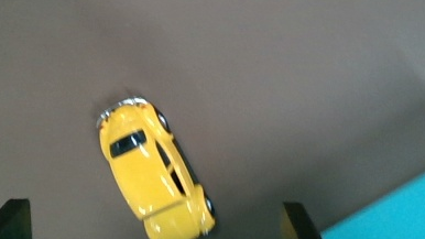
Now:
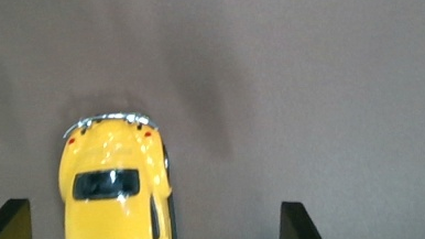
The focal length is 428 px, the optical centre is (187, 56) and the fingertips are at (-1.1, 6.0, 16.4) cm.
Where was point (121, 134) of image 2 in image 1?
[128, 113]
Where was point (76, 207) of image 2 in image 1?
[115, 162]
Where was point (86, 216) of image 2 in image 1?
[123, 165]
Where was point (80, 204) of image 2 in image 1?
[117, 159]
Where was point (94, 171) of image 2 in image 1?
[119, 139]
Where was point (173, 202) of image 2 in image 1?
[176, 140]
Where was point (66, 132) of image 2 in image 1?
[97, 123]
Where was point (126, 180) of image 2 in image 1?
[139, 137]
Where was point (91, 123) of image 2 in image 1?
[109, 113]
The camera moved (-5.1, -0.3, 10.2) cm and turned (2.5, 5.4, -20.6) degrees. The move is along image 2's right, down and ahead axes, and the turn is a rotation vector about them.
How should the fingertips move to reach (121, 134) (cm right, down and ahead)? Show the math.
In image 1: (128, 113)
Lens distortion: small
Without the rotation = (128, 113) rotated by (-2.5, -5.4, 20.6) degrees = (66, 101)
Parallax in x = 66 − 121 = -55 px
Pixels from centre = 66 − 187 = -121 px
Depth = (focal length × move right − pixels from centre × move ahead) / parallax = (428 × (-5.1) − (-121) × 10.2) / (-55) = (-2182.8 − (-1234.2)) / (-55) = -948.6 / (-55) = 17.2 cm
Right of the camera = (x − centre x) × depth / focal length = (121 − 187) × 17.2 / 428 = -2.7 cm
Down from the camera = (y − centre y) × depth / focal length = (134 − 56) × 17.2 / 428 = 3.1 cm
Offset = (right, down, depth) − fingertips = (-2.7, 3.1, 17.2) − (-1.1, 6.0, 16.4) = (-1.6, -2.9, 0.8) cm
Is that point where the fingertips would close? no
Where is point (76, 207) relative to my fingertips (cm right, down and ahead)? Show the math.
In image 1: (115, 162)
Lens distortion: small
Without the rotation = (115, 162) rotated by (-2.5, -5.4, 20.6) degrees = (35, 144)
Parallax in y = 144 − 207 = -63 px
Pixels from centre = 144 − 56 = 88 px
Depth = (focal length × move down − pixels from centre × move ahead) / parallax = (428 × (-0.3) − 88 × 10.2) / (-63) = (-128.4 − 897.6) / (-63) = -1026 / (-63) = 16.3 cm
Right of the camera = (x − centre x) × depth / focal length = (76 − 187) × 16.3 / 428 = -4.2 cm
Down from the camera = (y − centre y) × depth / focal length = (207 − 56) × 16.3 / 428 = 5.8 cm
Offset = (right, down, depth) − fingertips = (-4.2, 5.8, 16.3) − (-1.1, 6.0, 16.4) = (-3.1, -0.2, -0.1) cm
Is that point where the fingertips would close? maybe
